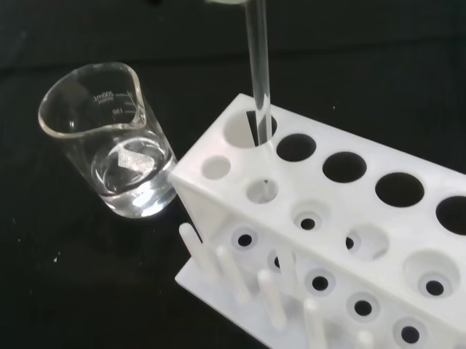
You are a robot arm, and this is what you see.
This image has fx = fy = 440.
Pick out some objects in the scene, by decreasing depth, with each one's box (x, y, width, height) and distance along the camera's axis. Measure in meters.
1. clear glass beaker: [39, 63, 137, 155], 0.330 m
2. white plastic test tube rack: [171, 95, 295, 254], 0.204 m

